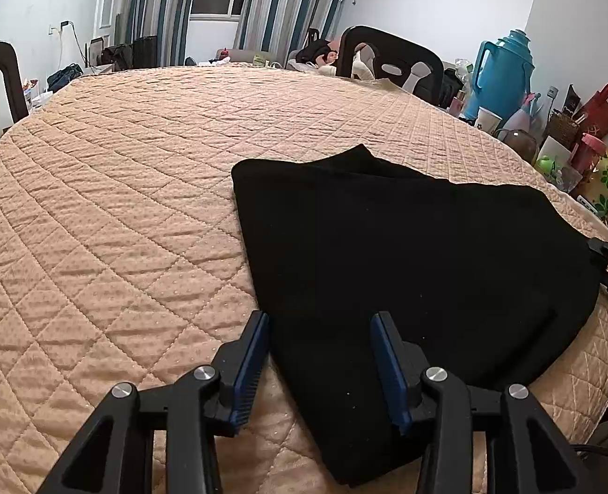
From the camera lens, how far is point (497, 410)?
59 mm

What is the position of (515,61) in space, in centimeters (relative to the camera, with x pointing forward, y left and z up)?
(52.6, -60.1, 53.4)

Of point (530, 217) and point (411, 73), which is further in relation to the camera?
point (411, 73)

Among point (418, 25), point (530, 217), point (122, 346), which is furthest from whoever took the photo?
point (418, 25)

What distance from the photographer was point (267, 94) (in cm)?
41.7

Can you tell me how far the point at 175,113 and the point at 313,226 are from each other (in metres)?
0.252

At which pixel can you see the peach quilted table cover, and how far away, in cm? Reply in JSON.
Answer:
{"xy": [112, 202], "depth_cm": 16.9}

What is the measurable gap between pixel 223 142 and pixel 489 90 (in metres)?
0.803

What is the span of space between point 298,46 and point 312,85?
4.219 m

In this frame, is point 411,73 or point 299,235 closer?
point 299,235

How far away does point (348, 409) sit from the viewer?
102mm

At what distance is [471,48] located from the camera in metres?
1.911

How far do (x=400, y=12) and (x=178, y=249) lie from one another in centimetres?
391.1

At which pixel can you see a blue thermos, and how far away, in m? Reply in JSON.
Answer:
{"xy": [505, 76], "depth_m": 0.566}

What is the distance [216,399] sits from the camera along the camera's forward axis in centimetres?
7.2

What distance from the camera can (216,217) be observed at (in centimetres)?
17.9

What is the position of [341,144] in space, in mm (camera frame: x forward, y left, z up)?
(308, -42, 115)

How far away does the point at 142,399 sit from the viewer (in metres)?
0.067

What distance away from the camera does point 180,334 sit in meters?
0.118
